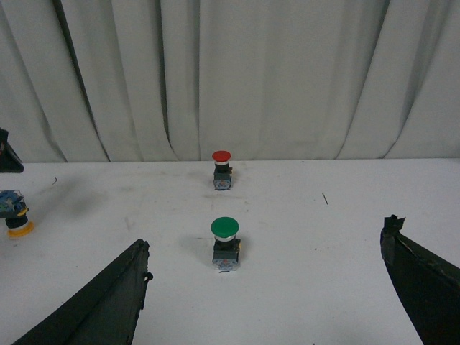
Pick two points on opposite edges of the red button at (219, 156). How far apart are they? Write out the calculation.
True size ≈ 3.5 cm
Endpoints: (212, 156), (230, 156)
Apparent size = 230 − 212 = 18 px
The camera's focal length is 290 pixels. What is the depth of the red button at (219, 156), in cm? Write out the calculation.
Distance = focal length × true size / apparent size = 290 × 3.5 / 18 = 56.4 cm
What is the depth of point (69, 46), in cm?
55.7
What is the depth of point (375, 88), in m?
0.58
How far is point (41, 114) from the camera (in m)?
0.63
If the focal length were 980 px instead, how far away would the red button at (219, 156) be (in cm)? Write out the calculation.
Distance = focal length × true size / apparent size = 980 × 3.5 / 18 = 190.6 cm
